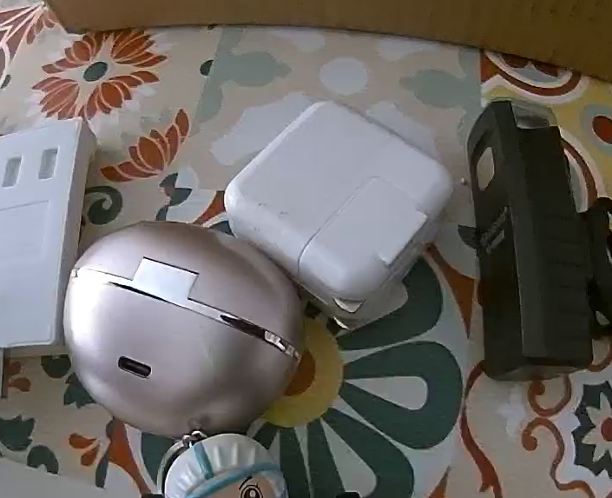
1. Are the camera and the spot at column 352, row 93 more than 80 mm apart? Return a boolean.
true
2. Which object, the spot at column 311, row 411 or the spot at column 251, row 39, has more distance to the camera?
the spot at column 251, row 39
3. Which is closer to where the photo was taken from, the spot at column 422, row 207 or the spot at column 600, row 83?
the spot at column 422, row 207
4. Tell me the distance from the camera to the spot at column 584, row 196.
152 mm
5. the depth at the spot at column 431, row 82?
170 mm
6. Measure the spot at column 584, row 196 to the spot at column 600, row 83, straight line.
53 mm
